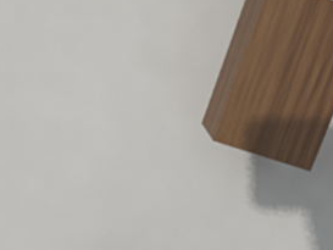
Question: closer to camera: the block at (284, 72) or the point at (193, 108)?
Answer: The block at (284, 72).

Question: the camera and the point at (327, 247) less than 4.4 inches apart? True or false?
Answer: False.

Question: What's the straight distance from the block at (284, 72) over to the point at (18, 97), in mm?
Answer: 85 millimeters.

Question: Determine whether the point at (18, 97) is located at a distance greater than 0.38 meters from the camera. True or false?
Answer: False.

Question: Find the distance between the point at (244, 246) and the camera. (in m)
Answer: 0.210 meters.

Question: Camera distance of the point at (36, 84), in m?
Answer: 0.194 meters.

